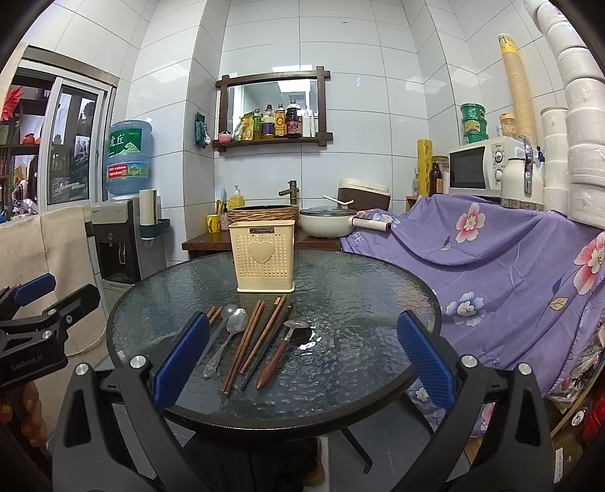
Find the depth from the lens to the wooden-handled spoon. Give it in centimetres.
26.0 cm.
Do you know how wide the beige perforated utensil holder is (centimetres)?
13.1 cm.
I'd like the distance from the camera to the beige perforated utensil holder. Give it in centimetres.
49.1 cm.
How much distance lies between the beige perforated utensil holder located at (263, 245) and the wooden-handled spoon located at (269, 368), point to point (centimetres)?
28.0 cm.
